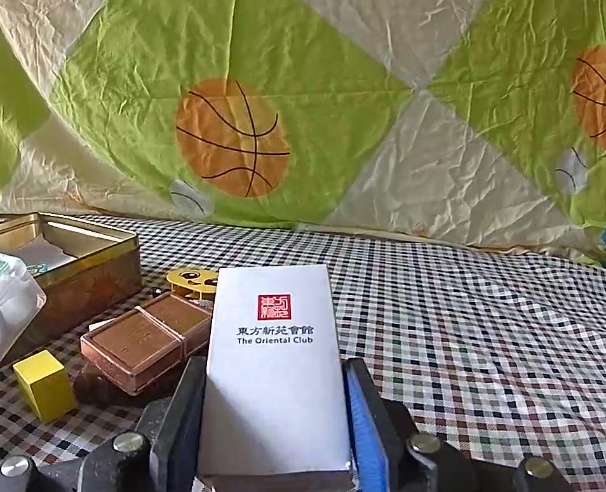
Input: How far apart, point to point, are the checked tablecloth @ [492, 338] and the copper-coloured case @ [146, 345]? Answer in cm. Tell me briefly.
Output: Just about 26.8 centimetres.
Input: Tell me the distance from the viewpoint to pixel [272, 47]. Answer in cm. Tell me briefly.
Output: Depth: 44.9 centimetres.
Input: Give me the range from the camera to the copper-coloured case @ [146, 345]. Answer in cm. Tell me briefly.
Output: Roughly 18.3 centimetres.
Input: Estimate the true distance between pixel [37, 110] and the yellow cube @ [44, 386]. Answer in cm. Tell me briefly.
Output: Around 53.9 centimetres, point to point.
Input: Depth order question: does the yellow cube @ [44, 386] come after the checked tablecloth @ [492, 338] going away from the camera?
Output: No.
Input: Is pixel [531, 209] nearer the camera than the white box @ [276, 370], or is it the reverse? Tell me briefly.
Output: The white box @ [276, 370], it seems.
